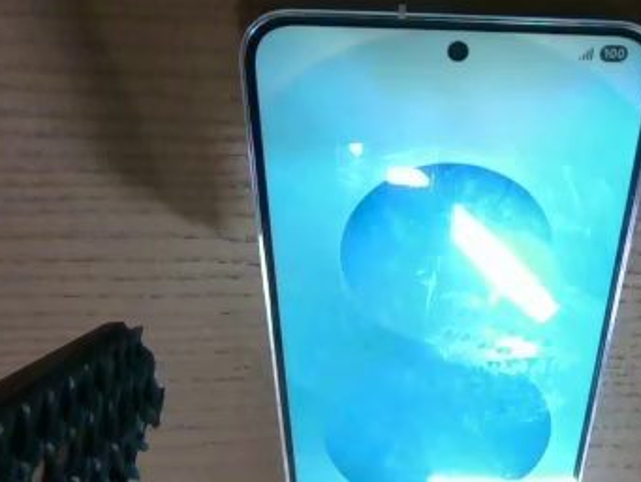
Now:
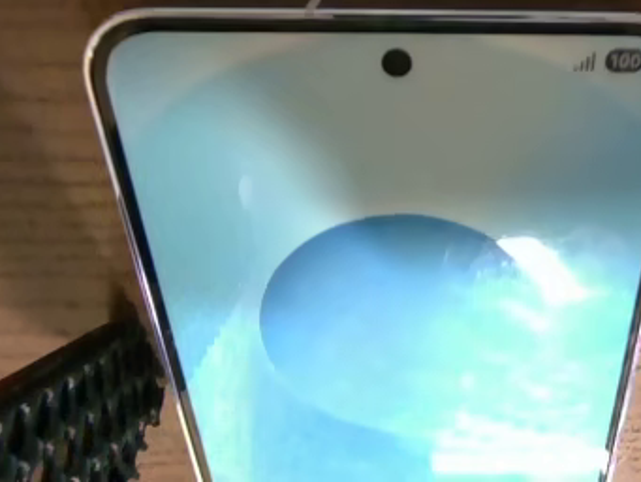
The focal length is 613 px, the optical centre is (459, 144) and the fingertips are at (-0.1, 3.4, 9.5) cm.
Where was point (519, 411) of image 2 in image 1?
[528, 328]
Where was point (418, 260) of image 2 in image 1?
[462, 198]
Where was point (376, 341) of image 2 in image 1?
[425, 263]
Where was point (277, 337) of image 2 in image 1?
[352, 258]
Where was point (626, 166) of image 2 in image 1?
[612, 132]
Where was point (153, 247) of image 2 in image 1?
[269, 190]
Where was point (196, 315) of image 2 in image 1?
[294, 239]
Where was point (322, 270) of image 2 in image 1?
[392, 203]
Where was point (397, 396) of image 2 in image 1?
[438, 310]
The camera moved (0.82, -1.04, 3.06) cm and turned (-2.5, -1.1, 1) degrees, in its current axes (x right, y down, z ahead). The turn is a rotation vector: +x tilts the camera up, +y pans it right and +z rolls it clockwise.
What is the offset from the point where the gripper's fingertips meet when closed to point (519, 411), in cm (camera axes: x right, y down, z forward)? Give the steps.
In image 1: (528, 328)
Lens distortion: small
Corrected for the turn = (528, 328) rotated by (2.5, 1.1, -1) degrees = (542, 298)
Parallax in y = 298 - 411 = -113 px
Pixels from centre = 298 - 144 = 154 px
Depth = (focal length * move down - pixels from centre * move ahead) / parallax = (613 * (-1.04) - 154 * 3.06) / (-113) = (-637.52 - 471.24) / (-113) = -1108.76 / (-113) = 9.8 cm
Right of the camera = (x - centre x) * depth / focal length = (519 - 459) * 9.8 / 613 = 1.0 cm
Down from the camera = (y - centre y) * depth / focal length = (411 - 144) * 9.8 / 613 = 4.3 cm
Offset = (right, down, depth) - fingertips = (1.0, 4.3, 9.8) - (-0.1, 3.4, 9.5) = (1.1, 0.9, 0.3) cm
If I closed now, would that point be between the fingertips? yes
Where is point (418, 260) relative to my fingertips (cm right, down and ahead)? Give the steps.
In image 1: (462, 198)
Lens distortion: small
Corrected for the turn = (462, 198) rotated by (2.5, 1.1, -1) degrees = (474, 171)
Parallax in y = 171 - 260 = -89 px
Pixels from centre = 171 - 144 = 27 px
Depth = (focal length * move down - pixels from centre * move ahead) / parallax = (613 * (-1.04) - 27 * 3.06) / (-89) = (-637.52 - 82.62) / (-89) = -720.14 / (-89) = 8.1 cm
Right of the camera = (x - centre x) * depth / focal length = (418 - 459) * 8.1 / 613 = -0.5 cm
Down from the camera = (y - centre y) * depth / focal length = (260 - 144) * 8.1 / 613 = 1.5 cm
Offset = (right, down, depth) - fingertips = (-0.5, 1.5, 8.1) - (-0.1, 3.4, 9.5) = (-0.4, -1.9, -1.4) cm
If I closed now, would that point be between the fingertips? no
